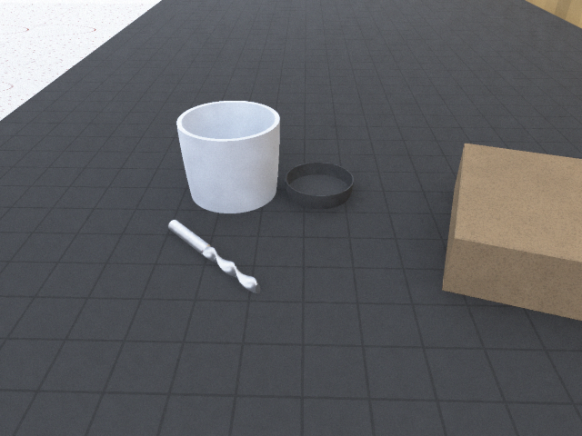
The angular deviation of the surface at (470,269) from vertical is 0°.
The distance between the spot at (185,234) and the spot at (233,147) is 7 cm.
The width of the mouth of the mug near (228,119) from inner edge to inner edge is 7 cm.
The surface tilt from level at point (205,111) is 88°.
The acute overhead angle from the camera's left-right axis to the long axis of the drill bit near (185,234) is 46°.
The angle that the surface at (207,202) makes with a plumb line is 5°.
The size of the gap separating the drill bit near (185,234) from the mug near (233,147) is 3 cm.
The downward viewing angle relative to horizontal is 34°.
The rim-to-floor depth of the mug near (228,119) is 6 cm.
